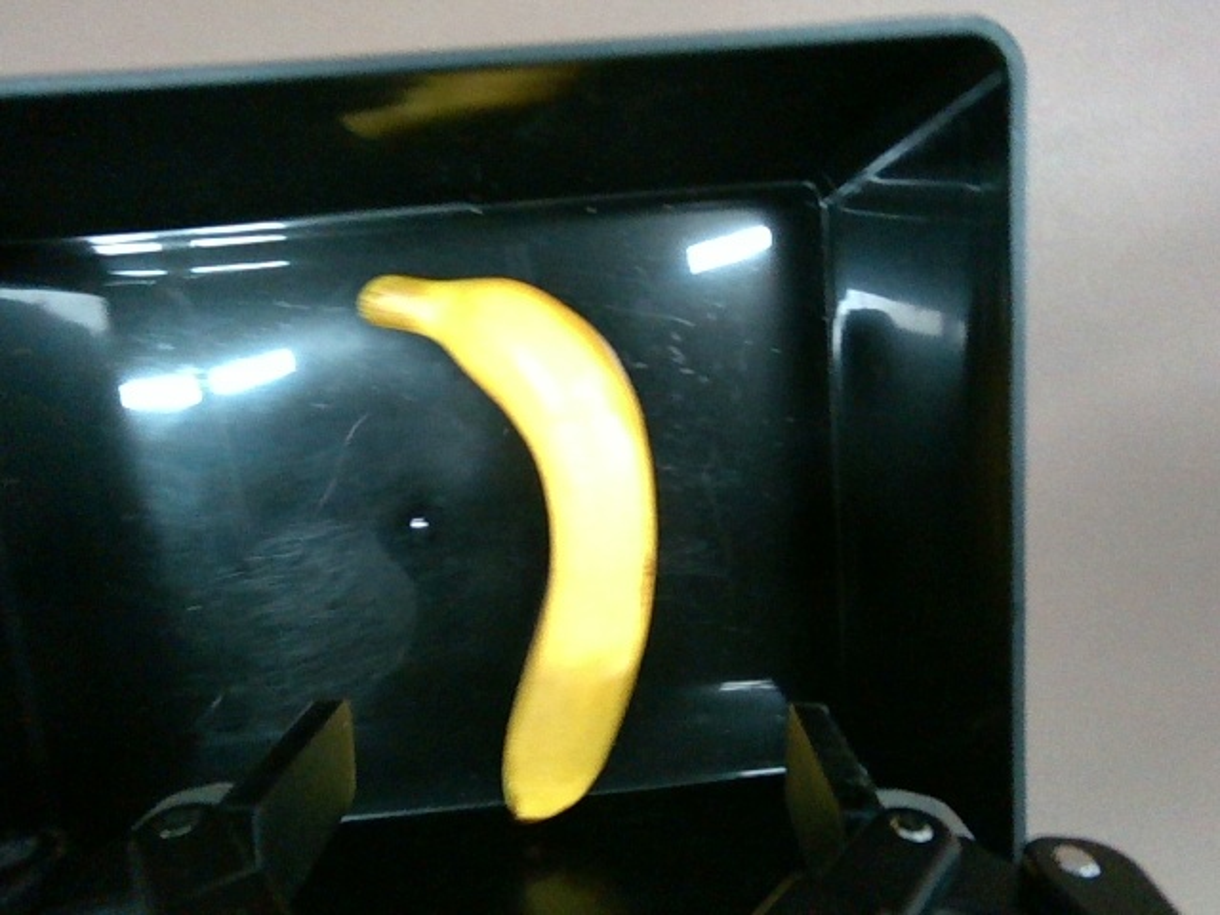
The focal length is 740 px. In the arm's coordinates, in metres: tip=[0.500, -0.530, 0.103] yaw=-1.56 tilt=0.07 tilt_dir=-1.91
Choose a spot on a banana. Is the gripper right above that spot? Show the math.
Banana: pixel (540, 361)
Going straight down, the gripper lands at: (570, 638)
Gap right in the picture ~ -0.007 m
Gap up in the picture ~ 0.087 m
Picture right, in the arm's axes = (cos(yaw), sin(yaw)) = (cos(-1.56), sin(-1.56)) = (0.011, -1.000)
Picture up, in the arm's axes = (-sin(yaw), cos(yaw)) = (1.000, 0.011)
Move = gap right * picture right + gap up * picture up = -0.007 * (0.011, -1.000) + 0.087 * (1.000, 0.011) = (0.087, 0.008) m
Target = tip + move = (0.500, -0.530) + (0.087, 0.008) = (0.587, -0.522) m
Distance to move = sqrt(0.087**2 + 0.008**2) = 0.087 m
Lined up (within 0.02 m)? 0.087 >= 0.02, so no
